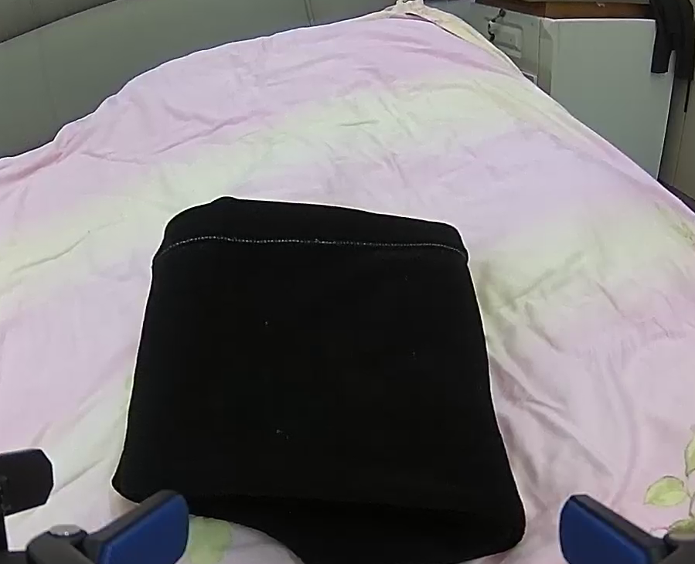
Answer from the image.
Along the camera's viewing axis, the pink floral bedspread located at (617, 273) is 58.4 cm out.
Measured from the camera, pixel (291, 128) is 91.6 cm away.
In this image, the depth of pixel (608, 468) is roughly 40.4 cm.
